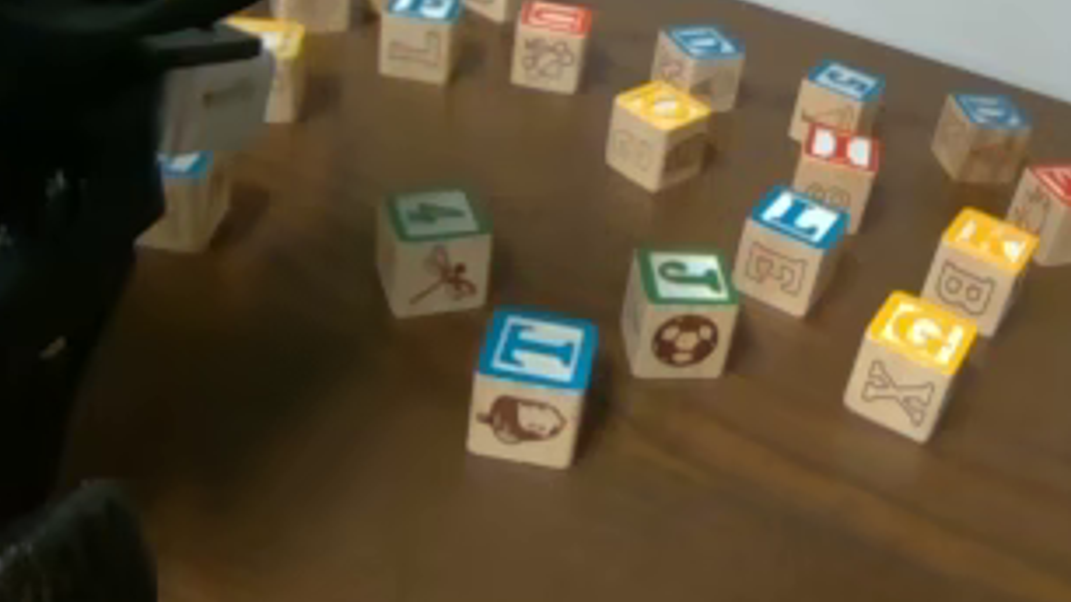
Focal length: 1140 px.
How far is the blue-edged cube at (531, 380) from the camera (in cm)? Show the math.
Actual size ~ 4.1 cm
Edges: (516, 458), (545, 314)
Apparent size = sqrt((545 - 516)**2 + (458 - 314)**2) = 147 px
Distance = focal length * actual size / apparent size = 1140 * 4.1 / 147 = 31.8 cm
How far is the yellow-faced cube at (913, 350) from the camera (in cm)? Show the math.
Actual size ~ 4.2 cm
Edges: (882, 425), (932, 306)
Apparent size = sqrt((932 - 882)**2 + (425 - 306)**2) = 129 px
Distance = focal length * actual size / apparent size = 1140 * 4.2 / 129 = 37.1 cm
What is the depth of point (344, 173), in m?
0.429
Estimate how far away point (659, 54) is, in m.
0.521
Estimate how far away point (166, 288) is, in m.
0.358
